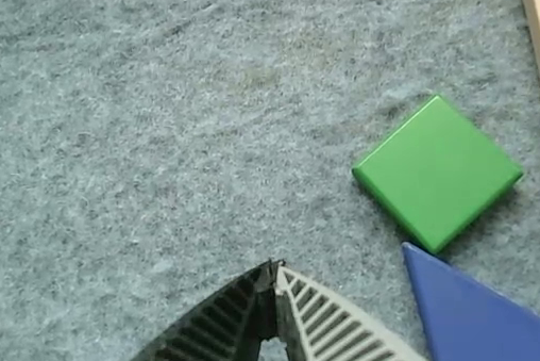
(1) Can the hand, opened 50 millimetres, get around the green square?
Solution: Yep.
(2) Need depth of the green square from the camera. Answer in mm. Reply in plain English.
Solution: About 139 millimetres from the camera.
